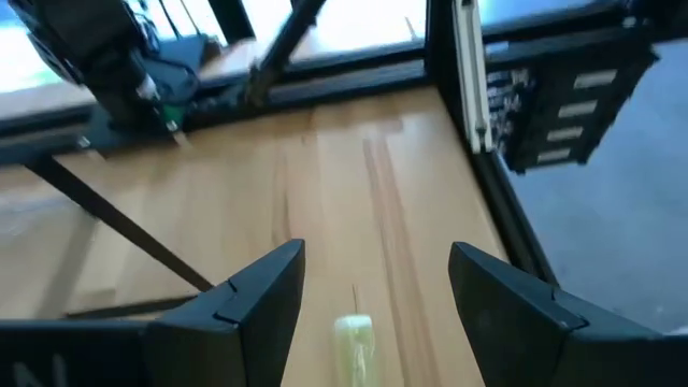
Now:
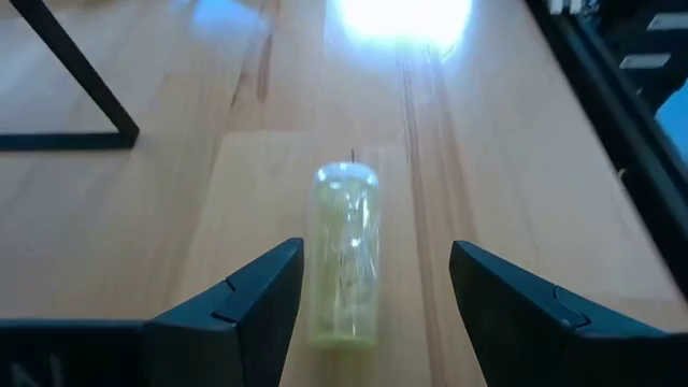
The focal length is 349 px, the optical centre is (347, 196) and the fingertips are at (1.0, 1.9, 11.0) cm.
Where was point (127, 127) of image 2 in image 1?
[202, 285]
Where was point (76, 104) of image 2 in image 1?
[167, 277]
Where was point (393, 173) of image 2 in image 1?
[379, 301]
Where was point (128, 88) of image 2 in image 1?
[199, 257]
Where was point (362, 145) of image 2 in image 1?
[358, 283]
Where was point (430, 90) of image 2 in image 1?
[397, 235]
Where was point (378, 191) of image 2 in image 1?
[372, 325]
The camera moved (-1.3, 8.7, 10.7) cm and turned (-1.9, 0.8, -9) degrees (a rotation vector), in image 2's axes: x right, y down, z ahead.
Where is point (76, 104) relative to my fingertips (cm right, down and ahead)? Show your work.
Same point in image 1: (167, 277)
Lens distortion: small
Without the rotation = (167, 277) rotated by (1.9, -0.8, 9) degrees = (152, 236)
Shift in y = 236 - 104 = 132 px
Pixels from centre = 236 - 196 = 40 px
Depth = (focal length * move down - pixels from centre * move ahead) / shift = (349 * 8.7 - 40 * 10.7) / 132 = (3036.3 - 428) / 132 = 2608.3 / 132 = 19.8 cm
Right of the camera: about -15.6 cm
Down from the camera: about -5.3 cm
From the fingertips = (right, down, depth) - fingertips = (-15.6, -5.3, 19.8) - (1.0, 1.9, 11.0) = (-16.6, -7.2, 8.8) cm
Between the fingers? no
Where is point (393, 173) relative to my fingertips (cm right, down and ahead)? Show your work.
Same point in image 1: (379, 301)
Lens distortion: small
Without the rotation = (379, 301) rotated by (1.9, -0.8, 9) degrees = (358, 292)
Shift in y = 292 - 173 = 119 px
Pixels from centre = 292 - 196 = 96 px
Depth = (focal length * move down - pixels from centre * move ahead) / shift = (349 * 8.7 - 96 * 10.7) / 119 = (3036.3 - 1027.2) / 119 = 2009.1 / 119 = 16.9 cm
Right of the camera = (x - centre x) * depth / focal length = (393 - 347) * 16.9 / 349 = 2.2 cm
Down from the camera = (y - centre y) * depth / focal length = (173 - 196) * 16.9 / 349 = -1.1 cm
From the fingertips = (right, down, depth) - fingertips = (2.2, -1.1, 16.9) - (1.0, 1.9, 11.0) = (1.2, -3.0, 5.9) cm
Between the fingers? no
